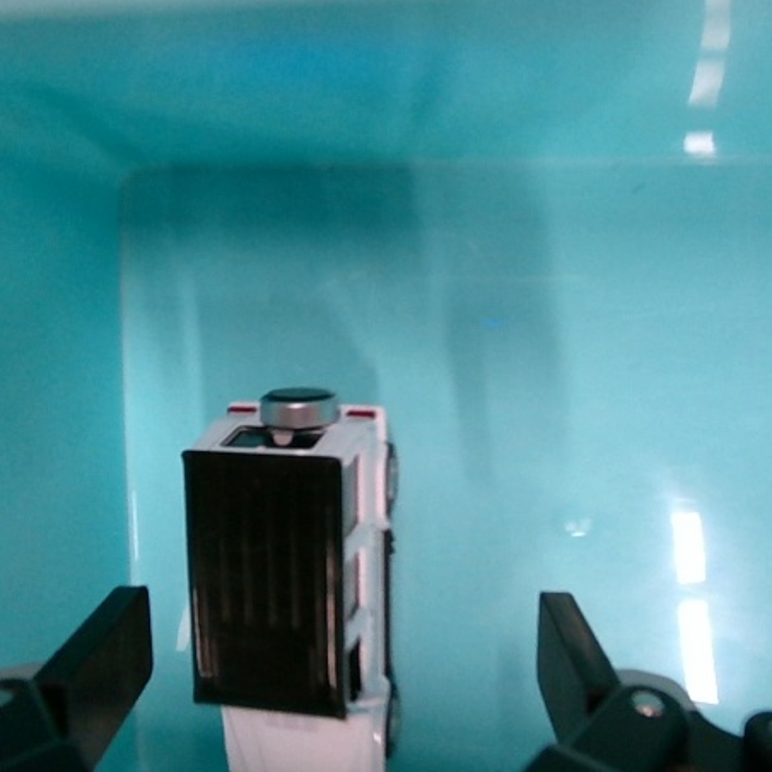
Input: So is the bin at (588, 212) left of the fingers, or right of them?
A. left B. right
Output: B
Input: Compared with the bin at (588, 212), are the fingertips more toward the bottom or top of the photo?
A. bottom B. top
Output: A
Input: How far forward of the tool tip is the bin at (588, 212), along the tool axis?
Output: 0.028 metres
